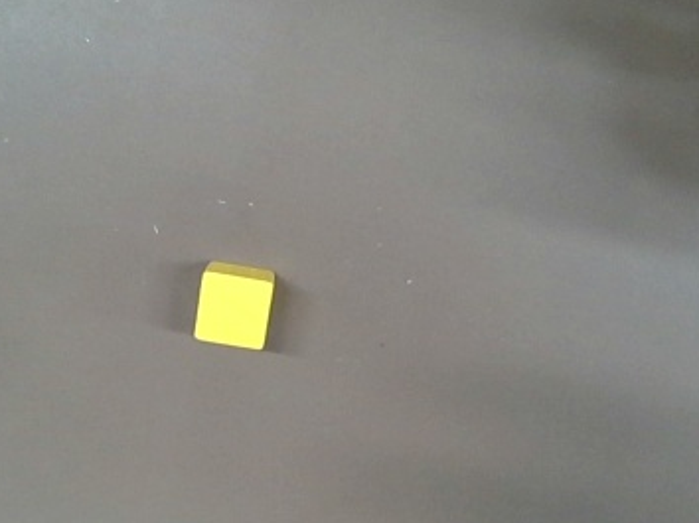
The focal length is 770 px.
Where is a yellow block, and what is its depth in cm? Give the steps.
Location: (235, 293)
Edge pixels: (228, 343), (241, 265)
Size in pixels = sqrt((241 - 228)^2 + (343 - 265)^2) = 79 px
True size: about 5.7 cm
Distance from the camera = focal length * true size / size in pixels = 770 * 5.7 / 79 = 55.6 cm
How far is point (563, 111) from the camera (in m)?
0.543
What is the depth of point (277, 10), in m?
0.541
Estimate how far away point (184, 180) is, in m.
0.571
